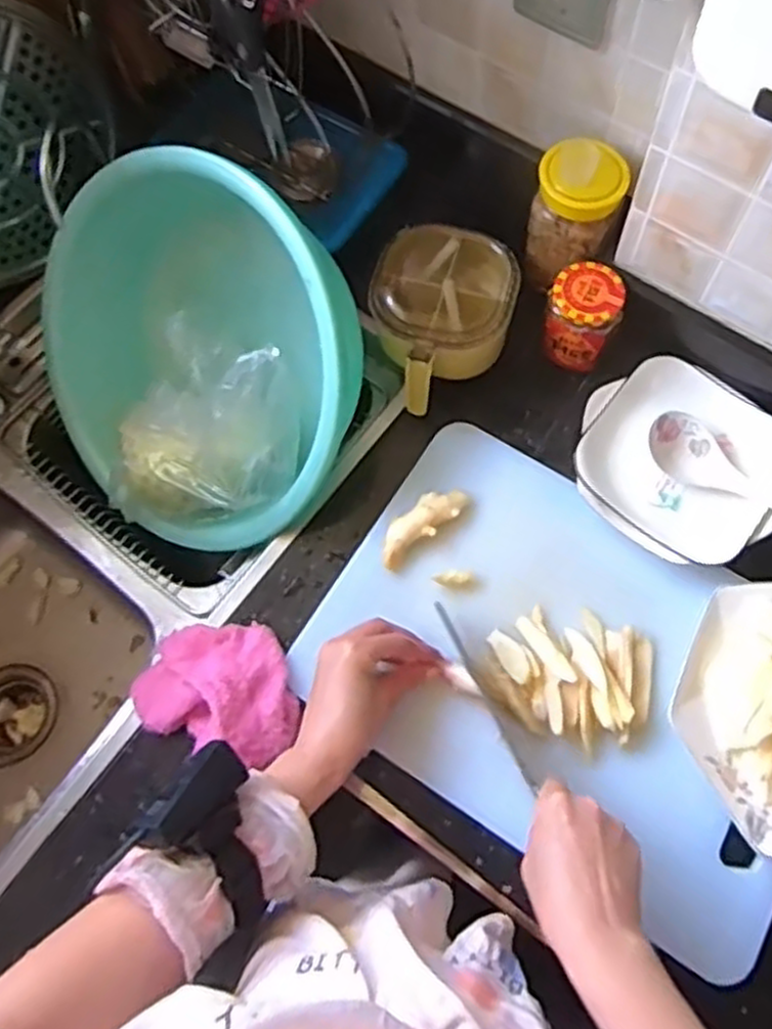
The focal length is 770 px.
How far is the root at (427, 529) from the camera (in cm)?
71.4
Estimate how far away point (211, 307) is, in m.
0.69
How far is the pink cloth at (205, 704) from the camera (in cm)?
65.1
